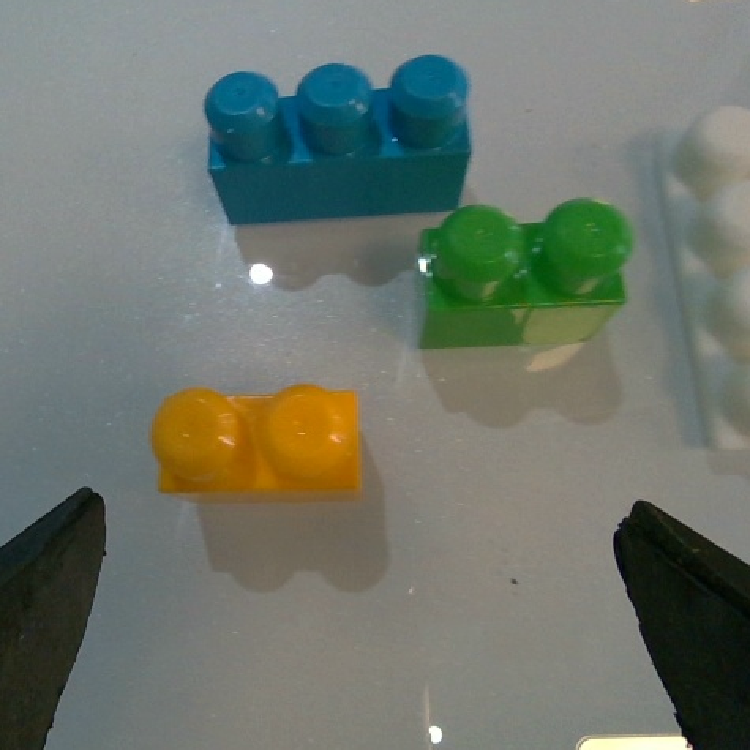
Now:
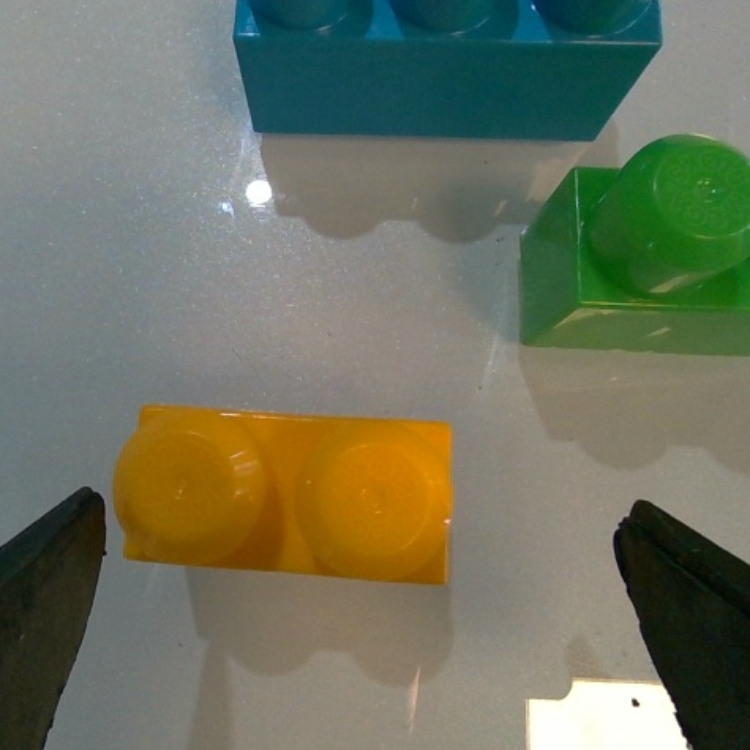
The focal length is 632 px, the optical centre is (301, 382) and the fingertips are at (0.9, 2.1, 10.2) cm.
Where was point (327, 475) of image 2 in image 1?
[272, 415]
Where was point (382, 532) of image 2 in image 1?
[304, 444]
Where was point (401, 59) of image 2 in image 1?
[315, 172]
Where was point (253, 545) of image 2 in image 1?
[237, 468]
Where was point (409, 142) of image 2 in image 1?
[337, 221]
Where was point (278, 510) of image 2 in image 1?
[251, 449]
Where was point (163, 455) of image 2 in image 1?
[178, 414]
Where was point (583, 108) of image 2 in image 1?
[439, 191]
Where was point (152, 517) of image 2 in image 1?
[173, 448]
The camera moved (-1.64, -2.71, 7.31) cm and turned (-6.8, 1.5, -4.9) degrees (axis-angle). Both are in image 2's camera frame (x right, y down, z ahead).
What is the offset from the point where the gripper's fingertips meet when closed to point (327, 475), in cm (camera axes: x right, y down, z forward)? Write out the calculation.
In image 1: (272, 415)
Lens distortion: small
With the camera's turn undone = (272, 415) rotated by (6.8, -1.5, 4.9) degrees = (256, 337)
Shift in y = 337 − 475 = -138 px
Pixels from centre = 337 − 382 = -45 px
Depth = (focal length × move down − pixels from centre × move ahead) ÷ shift = (632 × (-2.71) − (-45) × 7.31) ÷ (-138) = (-1712.72 − (-328.95)) ÷ (-138) = -1383.77 ÷ (-138) = 10.0 cm
Right of the camera = (x − centre x) × depth ÷ focal length = (327 − 301) × 10.0 ÷ 632 = 0.4 cm
Down from the camera = (y − centre y) × depth ÷ focal length = (475 − 382) × 10.0 ÷ 632 = 1.5 cm
Offset = (right, down, depth) − fingertips = (0.4, 1.5, 10.0) − (0.9, 2.1, 10.2) = (-0.5, -0.6, -0.2) cm
Between the fingers? yes
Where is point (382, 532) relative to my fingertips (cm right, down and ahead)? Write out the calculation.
In image 1: (304, 444)
Lens distortion: small
With the camera's turn undone = (304, 444) rotated by (6.8, -1.5, 4.9) degrees = (285, 368)
Shift in y = 368 − 532 = -164 px
Pixels from centre = 368 − 382 = -14 px
Depth = (focal length × move down − pixels from centre × move ahead) ÷ shift = (632 × (-2.71) − (-14) × 7.31) ÷ (-164) = (-1712.72 − (-102.34)) ÷ (-164) = -1610.38 ÷ (-164) = 9.8 cm
Right of the camera = (x − centre x) × depth ÷ focal length = (382 − 301) × 9.8 ÷ 632 = 1.3 cm
Down from the camera = (y − centre y) × depth ÷ focal length = (532 − 382) × 9.8 ÷ 632 = 2.3 cm
Offset = (right, down, depth) − fingertips = (1.3, 2.3, 9.8) − (0.9, 2.1, 10.2) = (0.4, 0.2, -0.4) cm
Between the fingers? yes
